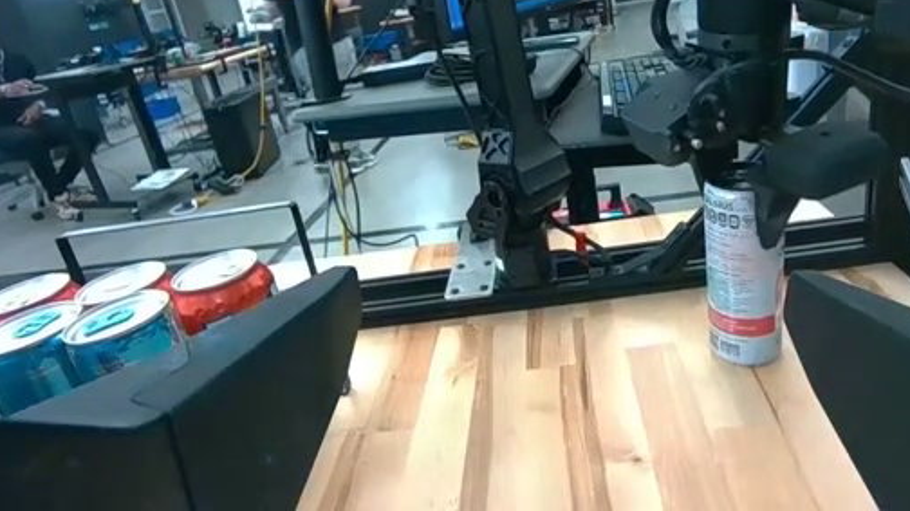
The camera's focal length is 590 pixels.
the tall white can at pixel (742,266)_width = 5.5 cm
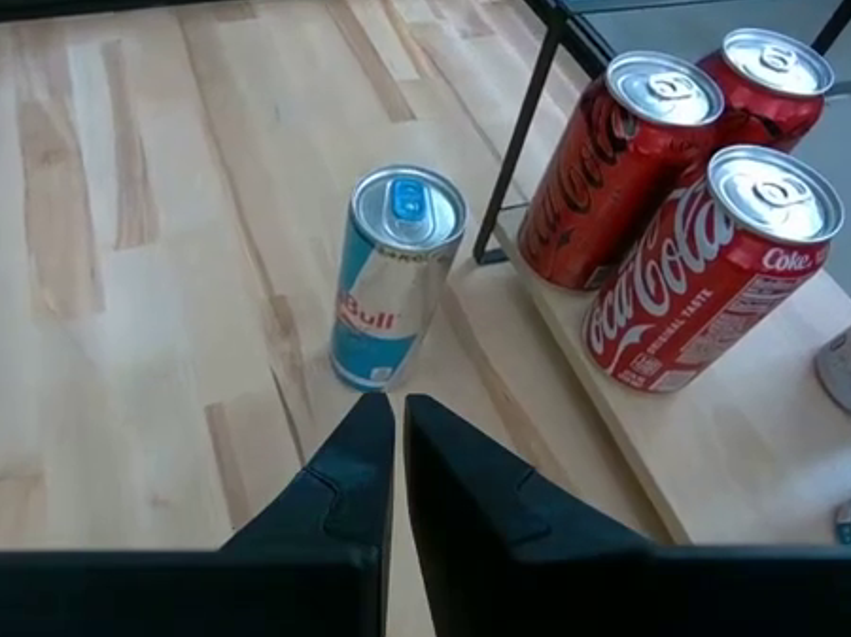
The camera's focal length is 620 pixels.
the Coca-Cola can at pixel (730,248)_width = 6.1 cm
